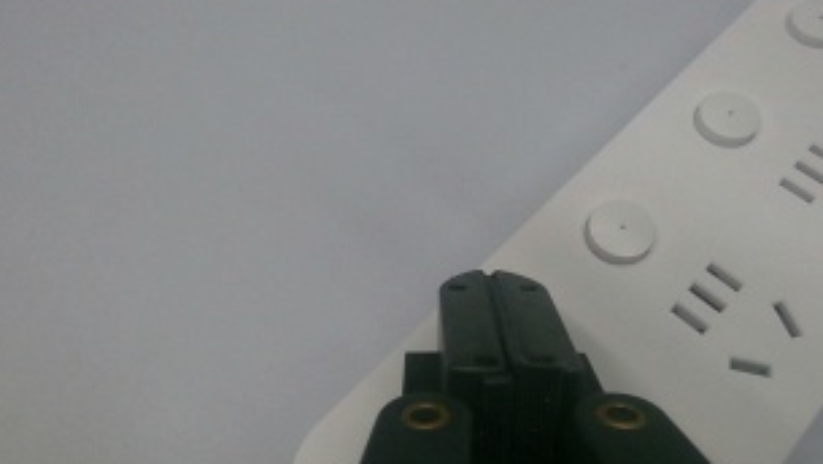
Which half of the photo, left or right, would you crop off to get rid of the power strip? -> Right
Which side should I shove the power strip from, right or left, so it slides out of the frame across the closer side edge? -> Left
